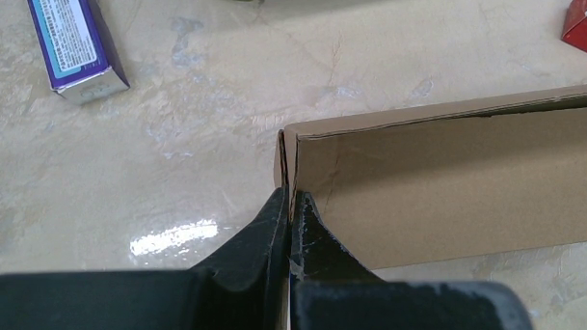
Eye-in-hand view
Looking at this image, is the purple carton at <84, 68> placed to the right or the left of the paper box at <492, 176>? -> Left.
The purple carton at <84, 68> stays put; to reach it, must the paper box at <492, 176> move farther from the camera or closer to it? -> Farther.
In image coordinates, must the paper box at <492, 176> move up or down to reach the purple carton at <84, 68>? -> Up.
